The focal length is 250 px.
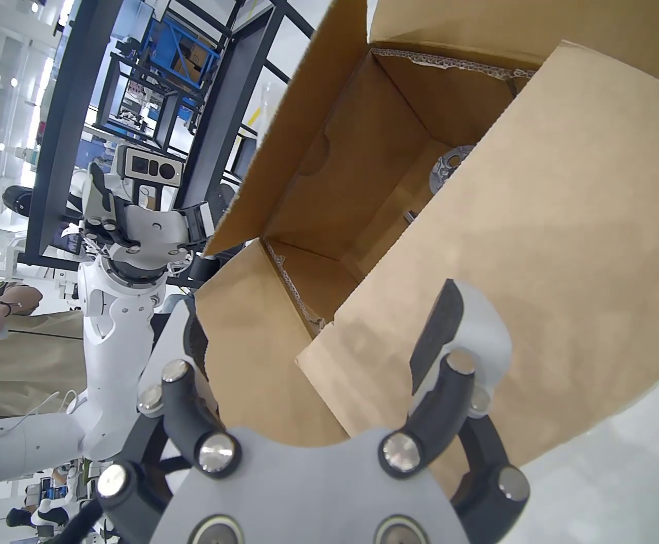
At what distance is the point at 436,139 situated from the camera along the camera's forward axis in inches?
12.53

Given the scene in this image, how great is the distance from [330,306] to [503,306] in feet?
0.570

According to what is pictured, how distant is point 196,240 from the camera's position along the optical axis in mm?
264

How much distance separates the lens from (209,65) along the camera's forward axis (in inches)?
87.39

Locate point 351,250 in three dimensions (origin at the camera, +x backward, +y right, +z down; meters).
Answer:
(-0.408, 0.042, -0.034)

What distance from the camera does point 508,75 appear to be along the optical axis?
0.140 m

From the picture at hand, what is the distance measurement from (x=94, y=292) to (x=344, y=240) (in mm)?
342

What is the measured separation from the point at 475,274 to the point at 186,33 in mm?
3141

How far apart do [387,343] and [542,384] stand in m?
0.074

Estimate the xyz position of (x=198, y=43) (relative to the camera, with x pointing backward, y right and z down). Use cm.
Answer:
(-207.7, -116.3, -210.1)

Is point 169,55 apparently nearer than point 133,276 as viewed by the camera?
No

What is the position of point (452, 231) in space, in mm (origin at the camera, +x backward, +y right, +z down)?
(-126, 66, -21)

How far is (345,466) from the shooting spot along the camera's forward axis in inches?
2.16

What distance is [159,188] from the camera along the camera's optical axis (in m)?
0.287

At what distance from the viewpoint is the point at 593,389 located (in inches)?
3.69

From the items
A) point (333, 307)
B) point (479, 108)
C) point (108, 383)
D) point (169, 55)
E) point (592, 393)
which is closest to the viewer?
point (592, 393)

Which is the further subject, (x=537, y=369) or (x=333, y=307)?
(x=333, y=307)

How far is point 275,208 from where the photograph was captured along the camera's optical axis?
0.297 meters

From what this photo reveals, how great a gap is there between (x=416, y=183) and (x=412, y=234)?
241 mm

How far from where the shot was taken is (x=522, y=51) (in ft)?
0.406

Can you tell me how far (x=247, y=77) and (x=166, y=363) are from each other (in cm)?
70.3

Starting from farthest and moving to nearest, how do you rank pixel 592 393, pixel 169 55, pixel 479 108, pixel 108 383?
pixel 169 55 → pixel 108 383 → pixel 479 108 → pixel 592 393

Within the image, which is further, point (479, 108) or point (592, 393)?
point (479, 108)
